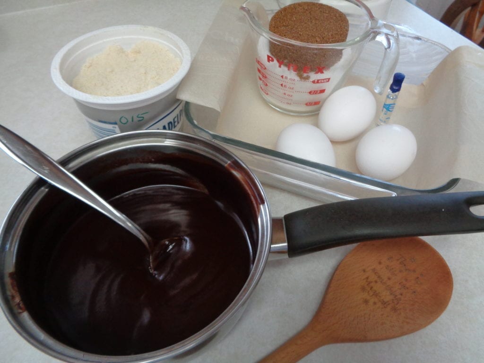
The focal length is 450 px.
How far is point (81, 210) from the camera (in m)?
0.303
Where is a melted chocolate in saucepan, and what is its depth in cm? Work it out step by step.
Location: (123, 280)
Opposite edges: (47, 331), (249, 201)
Apparent span = √((249 - 47)² + (331 - 201)²) = 240 px
Physical span ≈ 15.3 cm
Distance = focal length × physical span / apparent span = 450 × 15.3 / 240 = 28.7 cm
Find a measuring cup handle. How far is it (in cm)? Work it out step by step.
Location: (389, 54)
Opposite edges: (382, 93), (387, 23)
Apparent span = √((387 - 382)² + (93 - 23)²) = 70 px
Physical span ≈ 6.0 cm
Distance = focal length × physical span / apparent span = 450 × 6.0 / 70 = 38.6 cm
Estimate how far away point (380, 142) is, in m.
0.358
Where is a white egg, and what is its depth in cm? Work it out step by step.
Location: (386, 152)
Opposite edges: (358, 166), (414, 136)
Apparent span = √((414 - 358)² + (166 - 136)²) = 64 px
Physical span ≈ 5.1 cm
Distance = focal length × physical span / apparent span = 450 × 5.1 / 64 = 35.9 cm
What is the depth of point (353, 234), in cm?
27.0
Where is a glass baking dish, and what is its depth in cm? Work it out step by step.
Location: (302, 169)
Opposite edges: (183, 128), (481, 188)
Apparent span = √((481 - 183)² + (188 - 128)²) = 304 px
Physical span ≈ 23.7 cm
Distance = focal length × physical span / apparent span = 450 × 23.7 / 304 = 35.1 cm
